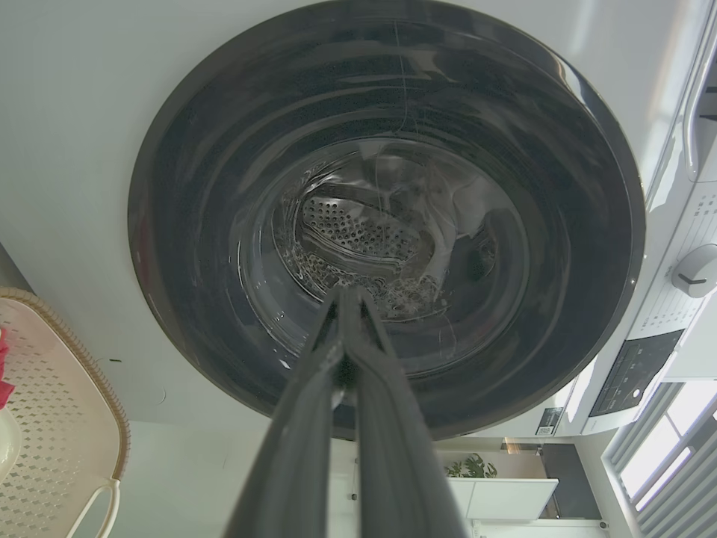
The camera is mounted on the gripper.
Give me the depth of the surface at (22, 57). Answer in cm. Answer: approx. 28cm
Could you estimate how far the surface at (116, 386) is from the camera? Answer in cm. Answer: approx. 52cm
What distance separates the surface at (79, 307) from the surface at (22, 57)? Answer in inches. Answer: approx. 11in
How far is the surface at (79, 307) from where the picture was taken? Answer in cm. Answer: approx. 43cm
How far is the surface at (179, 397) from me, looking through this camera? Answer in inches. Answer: approx. 21in
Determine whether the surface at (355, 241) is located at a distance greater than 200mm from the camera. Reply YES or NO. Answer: YES
